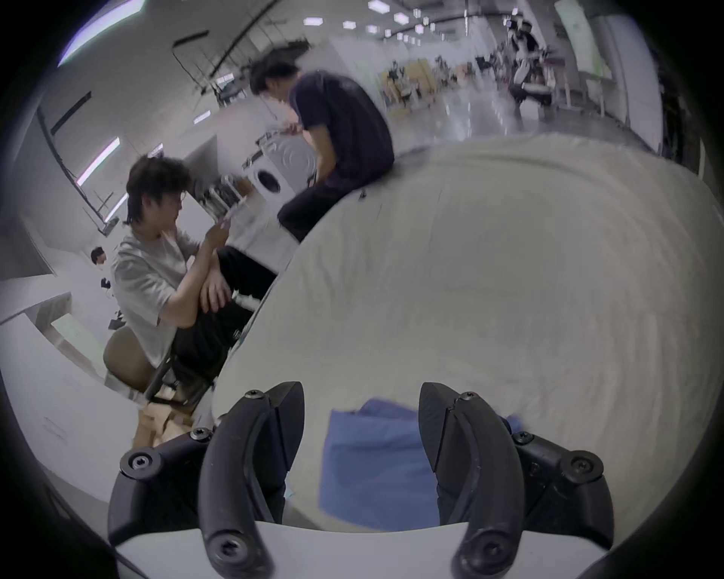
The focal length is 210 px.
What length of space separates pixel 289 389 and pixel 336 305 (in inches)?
13.07

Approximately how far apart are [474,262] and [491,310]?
0.101 meters

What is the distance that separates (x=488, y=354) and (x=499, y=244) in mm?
213

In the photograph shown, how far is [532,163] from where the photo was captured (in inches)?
16.45

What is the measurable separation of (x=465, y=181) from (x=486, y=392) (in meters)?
0.529

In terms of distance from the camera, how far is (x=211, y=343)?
551 mm

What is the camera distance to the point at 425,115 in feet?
9.766

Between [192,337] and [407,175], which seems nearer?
[192,337]

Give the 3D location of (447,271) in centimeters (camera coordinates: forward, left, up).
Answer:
(36.4, -15.2, 3.4)

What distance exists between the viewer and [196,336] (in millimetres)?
528

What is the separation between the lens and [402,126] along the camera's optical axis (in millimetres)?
2925

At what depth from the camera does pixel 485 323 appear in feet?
0.911

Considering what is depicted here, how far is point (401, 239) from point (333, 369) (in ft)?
1.028

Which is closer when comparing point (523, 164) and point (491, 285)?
point (491, 285)

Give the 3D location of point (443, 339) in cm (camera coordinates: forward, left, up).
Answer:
(29.8, -11.9, -7.2)

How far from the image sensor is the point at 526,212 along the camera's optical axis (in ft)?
1.144

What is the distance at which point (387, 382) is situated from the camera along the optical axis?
0.294 meters

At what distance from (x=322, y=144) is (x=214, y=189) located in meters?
5.232

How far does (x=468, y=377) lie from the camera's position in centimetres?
24.8

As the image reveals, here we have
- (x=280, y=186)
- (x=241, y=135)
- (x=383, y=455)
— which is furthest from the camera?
(x=241, y=135)

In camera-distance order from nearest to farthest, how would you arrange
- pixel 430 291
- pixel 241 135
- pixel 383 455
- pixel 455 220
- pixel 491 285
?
pixel 383 455
pixel 491 285
pixel 430 291
pixel 455 220
pixel 241 135

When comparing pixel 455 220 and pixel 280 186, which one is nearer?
pixel 455 220

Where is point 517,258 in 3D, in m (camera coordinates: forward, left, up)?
(0.308, -0.270, 0.055)
